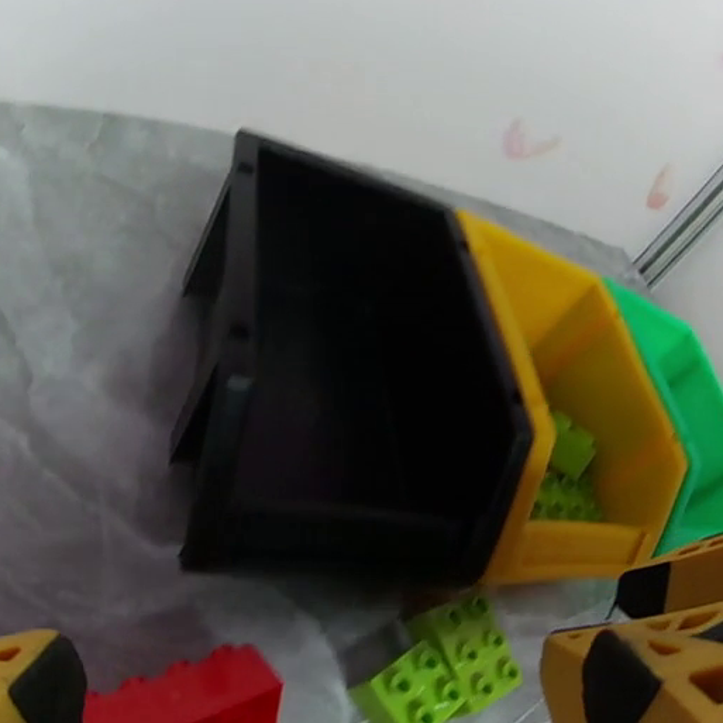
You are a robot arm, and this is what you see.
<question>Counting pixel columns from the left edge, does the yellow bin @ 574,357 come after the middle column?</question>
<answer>Yes.</answer>
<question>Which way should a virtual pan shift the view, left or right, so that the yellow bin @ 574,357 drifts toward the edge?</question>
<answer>Left.</answer>
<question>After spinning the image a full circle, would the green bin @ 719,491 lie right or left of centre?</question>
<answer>Right.</answer>
